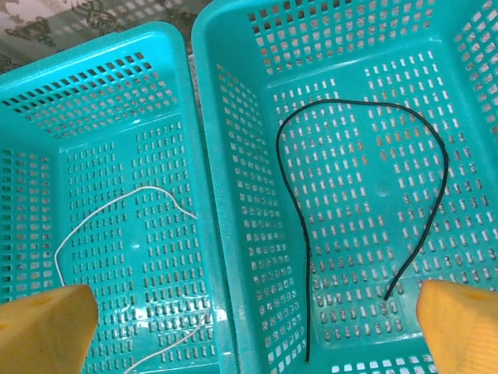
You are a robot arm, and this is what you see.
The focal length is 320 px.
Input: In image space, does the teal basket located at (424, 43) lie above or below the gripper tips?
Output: Above.
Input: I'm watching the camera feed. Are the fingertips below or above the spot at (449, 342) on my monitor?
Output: Above.
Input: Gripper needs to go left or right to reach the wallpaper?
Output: left
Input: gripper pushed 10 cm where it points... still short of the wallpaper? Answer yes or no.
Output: Yes.
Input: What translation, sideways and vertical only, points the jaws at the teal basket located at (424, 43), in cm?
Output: 17.5 to the right; 5.6 up
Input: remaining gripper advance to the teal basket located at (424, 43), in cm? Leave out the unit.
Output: 27.9
